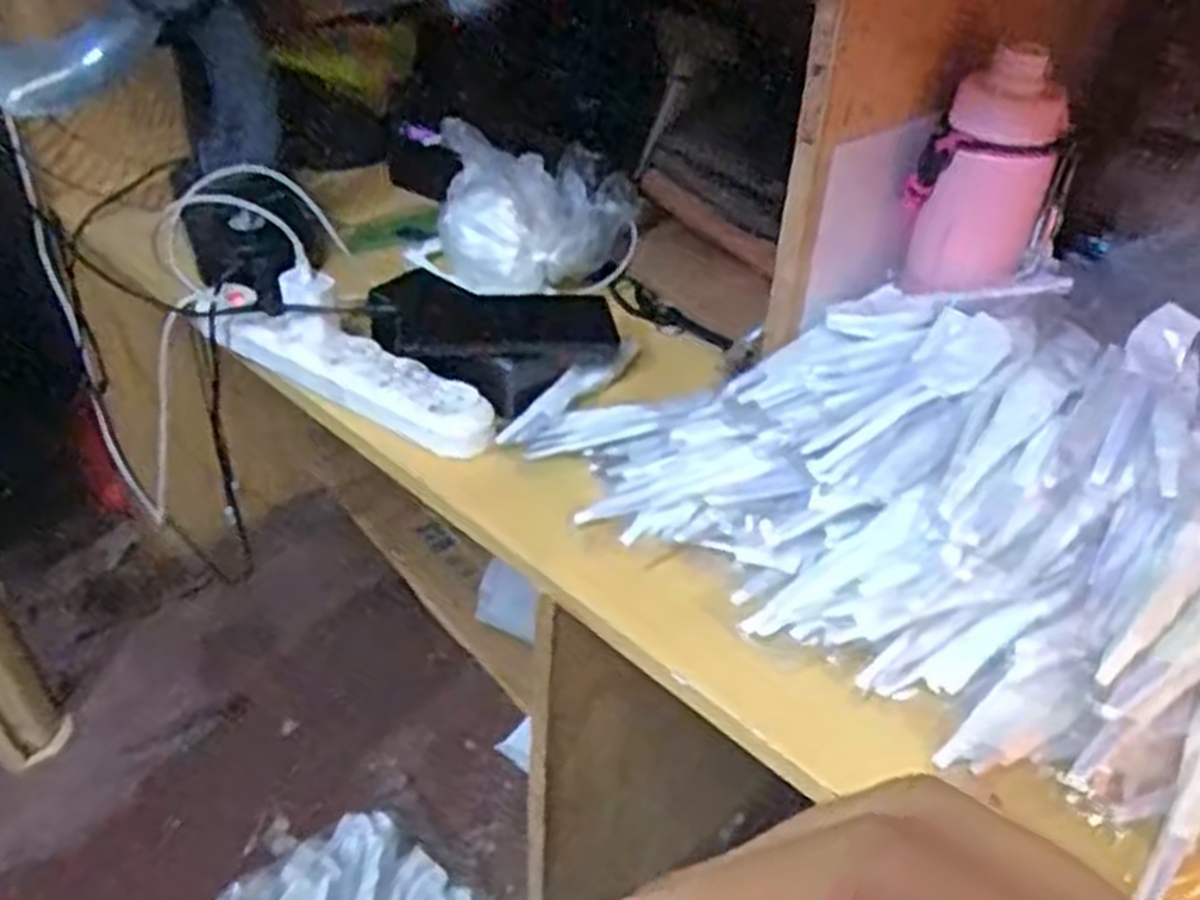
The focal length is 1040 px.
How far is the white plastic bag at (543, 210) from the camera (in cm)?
88.8
